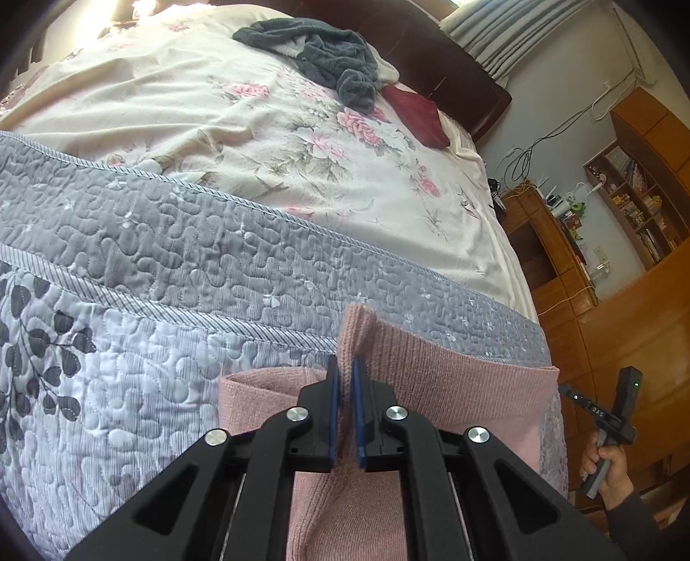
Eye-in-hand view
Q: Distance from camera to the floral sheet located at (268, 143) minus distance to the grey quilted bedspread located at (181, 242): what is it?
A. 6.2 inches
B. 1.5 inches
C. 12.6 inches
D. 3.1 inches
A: A. 6.2 inches
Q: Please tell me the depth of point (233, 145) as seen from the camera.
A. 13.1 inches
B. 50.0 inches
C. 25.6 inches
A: A. 13.1 inches
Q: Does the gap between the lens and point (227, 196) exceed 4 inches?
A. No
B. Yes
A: B. Yes
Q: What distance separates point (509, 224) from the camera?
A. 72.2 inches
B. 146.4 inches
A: A. 72.2 inches
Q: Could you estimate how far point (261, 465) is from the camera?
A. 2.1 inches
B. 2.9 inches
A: A. 2.1 inches
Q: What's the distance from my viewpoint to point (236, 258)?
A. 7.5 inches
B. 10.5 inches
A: B. 10.5 inches
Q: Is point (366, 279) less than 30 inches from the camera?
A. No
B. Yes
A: B. Yes
